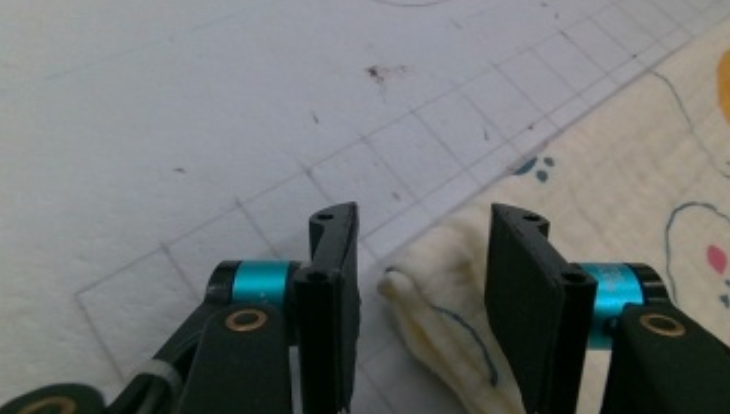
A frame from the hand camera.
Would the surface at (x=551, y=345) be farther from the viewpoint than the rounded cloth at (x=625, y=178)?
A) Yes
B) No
B)
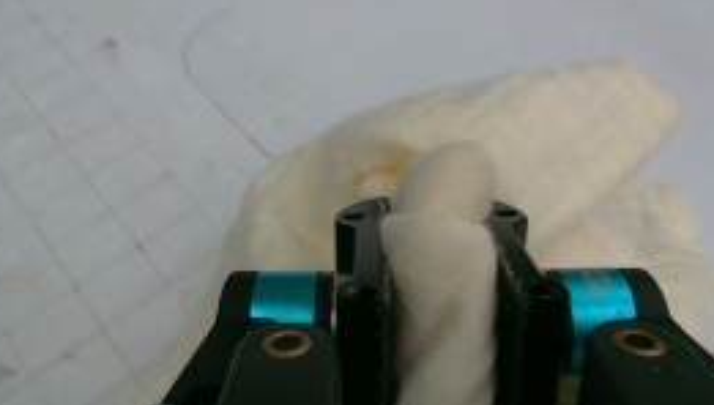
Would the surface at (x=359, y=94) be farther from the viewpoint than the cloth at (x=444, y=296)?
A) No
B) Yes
B)
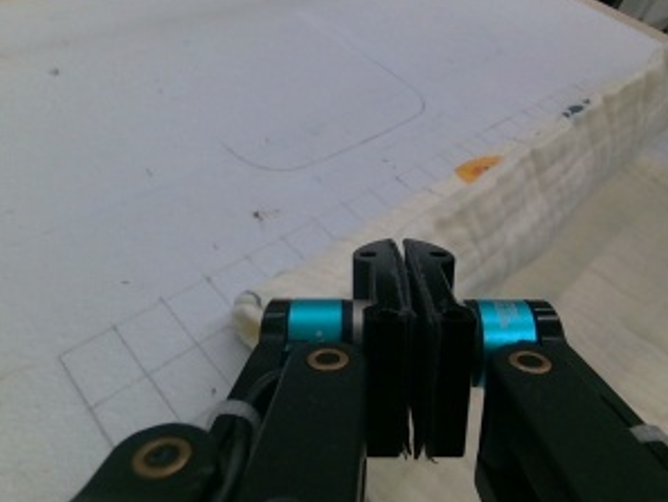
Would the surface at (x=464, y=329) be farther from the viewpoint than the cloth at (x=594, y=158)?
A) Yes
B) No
B)
